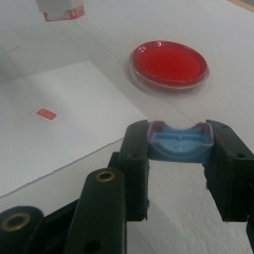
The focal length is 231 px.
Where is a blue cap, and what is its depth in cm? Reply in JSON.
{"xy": [178, 143], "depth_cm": 8.0}
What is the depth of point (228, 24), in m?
0.351
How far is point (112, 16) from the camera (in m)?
0.313
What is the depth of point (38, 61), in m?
0.222
